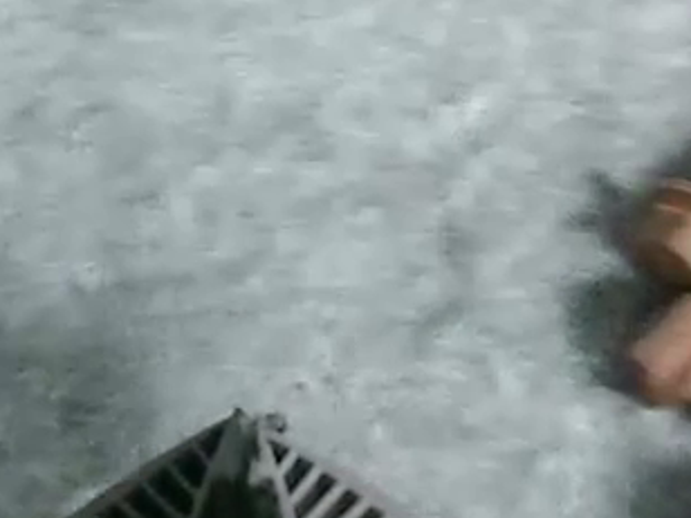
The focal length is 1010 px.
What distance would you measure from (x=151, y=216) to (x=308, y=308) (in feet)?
0.10

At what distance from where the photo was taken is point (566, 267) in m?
0.17

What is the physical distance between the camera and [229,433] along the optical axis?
0.417ft

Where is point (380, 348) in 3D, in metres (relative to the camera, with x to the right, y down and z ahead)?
(0.006, 0.015, 0.165)

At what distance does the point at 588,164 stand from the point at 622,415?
4.2 centimetres

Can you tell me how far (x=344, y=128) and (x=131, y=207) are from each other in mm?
39

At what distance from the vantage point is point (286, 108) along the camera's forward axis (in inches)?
6.87

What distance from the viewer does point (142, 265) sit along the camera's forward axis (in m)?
0.17

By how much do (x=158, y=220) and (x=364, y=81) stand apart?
43mm

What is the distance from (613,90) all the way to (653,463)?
6.2cm

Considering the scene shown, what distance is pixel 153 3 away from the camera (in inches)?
7.05

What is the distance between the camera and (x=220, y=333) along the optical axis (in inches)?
6.52

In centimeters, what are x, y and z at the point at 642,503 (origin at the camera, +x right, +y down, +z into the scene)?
(4.6, 3.8, 16.0)

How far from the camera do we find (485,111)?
0.17m

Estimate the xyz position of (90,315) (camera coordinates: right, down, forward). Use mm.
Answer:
(-43, 9, 166)

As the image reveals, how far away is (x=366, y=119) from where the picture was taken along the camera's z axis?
0.571ft

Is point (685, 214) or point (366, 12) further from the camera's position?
point (366, 12)

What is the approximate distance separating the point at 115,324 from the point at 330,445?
41 mm

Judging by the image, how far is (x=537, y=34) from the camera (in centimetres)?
17.7
